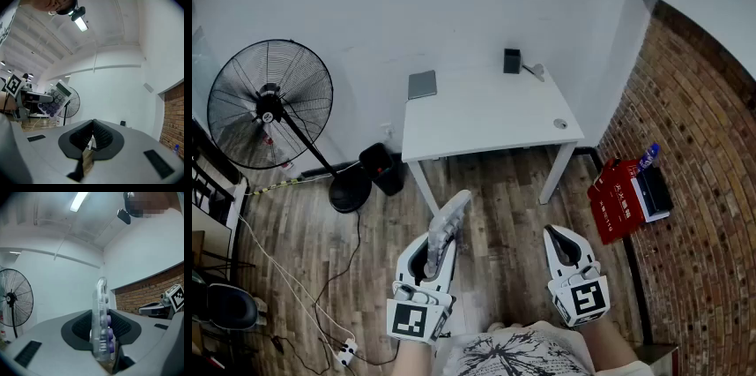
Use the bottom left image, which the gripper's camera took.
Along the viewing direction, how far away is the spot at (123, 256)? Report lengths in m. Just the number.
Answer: 1.21
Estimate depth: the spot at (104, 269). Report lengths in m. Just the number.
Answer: 1.69
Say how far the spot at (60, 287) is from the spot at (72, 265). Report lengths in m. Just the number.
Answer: 0.61
